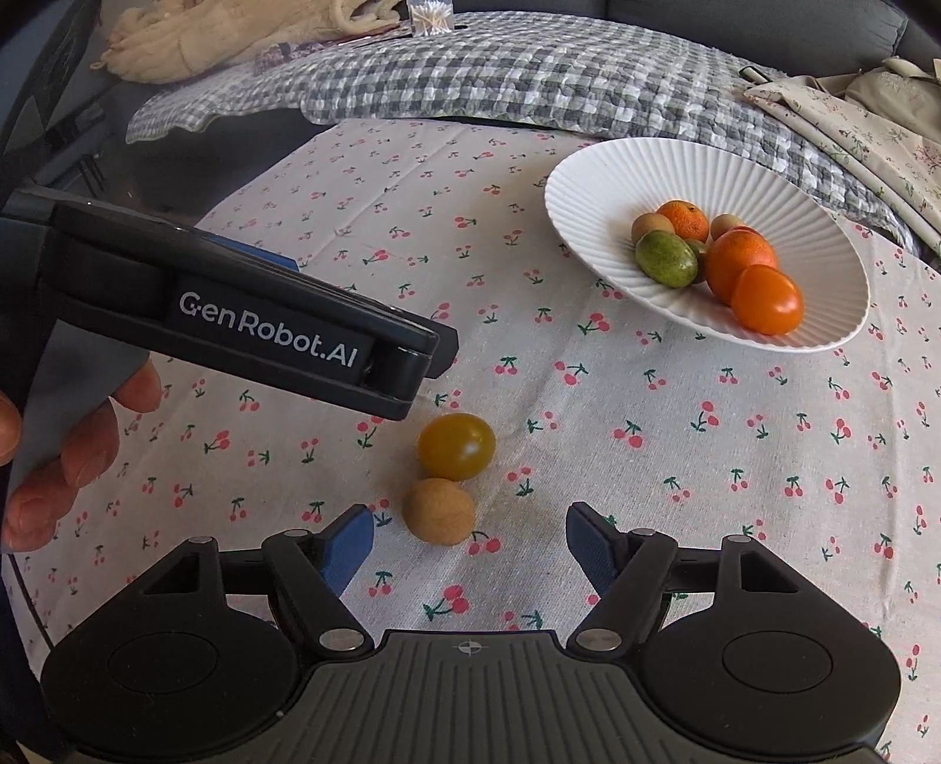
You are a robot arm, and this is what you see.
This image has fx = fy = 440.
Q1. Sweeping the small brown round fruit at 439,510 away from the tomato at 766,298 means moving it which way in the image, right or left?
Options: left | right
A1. left

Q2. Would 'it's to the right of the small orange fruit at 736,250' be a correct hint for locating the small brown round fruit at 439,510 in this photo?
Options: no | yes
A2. no

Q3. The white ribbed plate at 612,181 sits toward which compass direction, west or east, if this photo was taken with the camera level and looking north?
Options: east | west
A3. east

